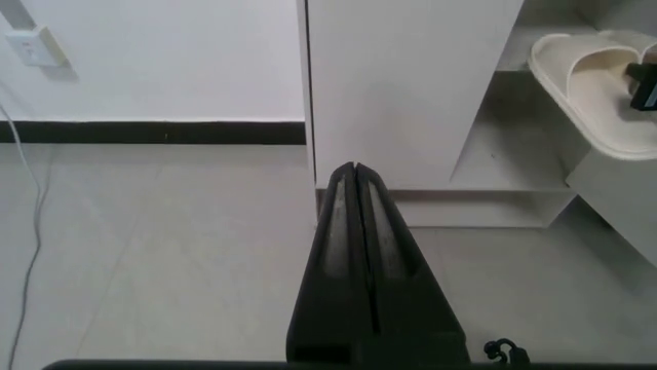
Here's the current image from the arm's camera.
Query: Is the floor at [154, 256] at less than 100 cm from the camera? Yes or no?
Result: Yes.
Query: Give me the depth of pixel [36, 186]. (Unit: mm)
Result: 802
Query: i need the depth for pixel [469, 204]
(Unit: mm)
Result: 749
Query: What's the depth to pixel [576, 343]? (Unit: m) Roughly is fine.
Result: 0.59
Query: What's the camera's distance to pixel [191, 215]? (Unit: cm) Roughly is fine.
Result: 76
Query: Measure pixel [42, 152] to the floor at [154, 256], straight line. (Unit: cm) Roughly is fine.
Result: 48
